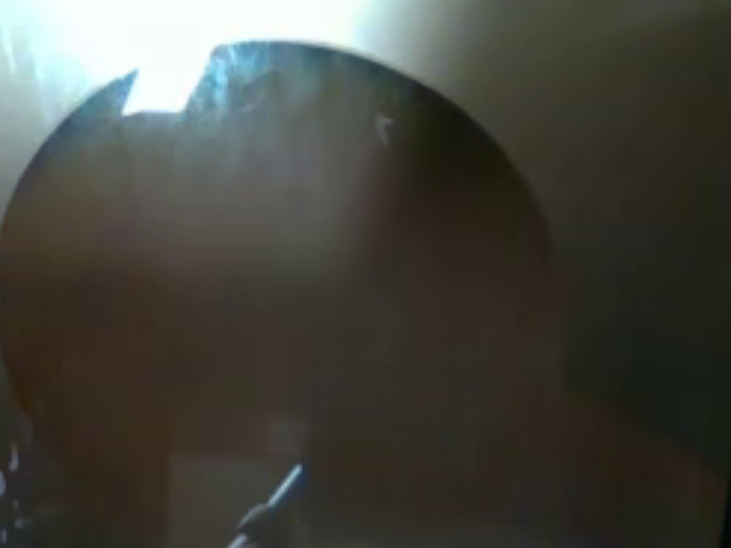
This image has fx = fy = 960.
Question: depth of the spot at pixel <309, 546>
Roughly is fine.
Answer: Around 8 cm

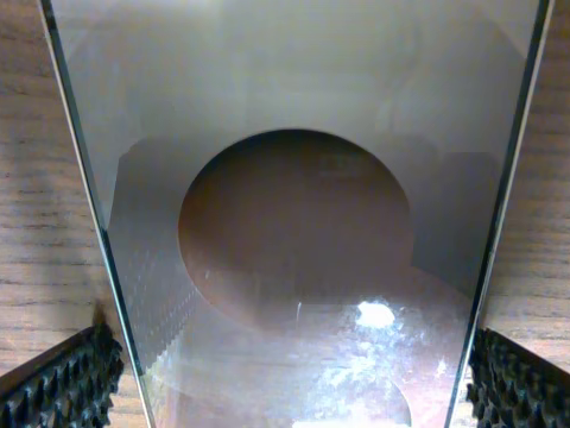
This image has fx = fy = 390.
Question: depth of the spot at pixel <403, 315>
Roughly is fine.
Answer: Around 9 cm

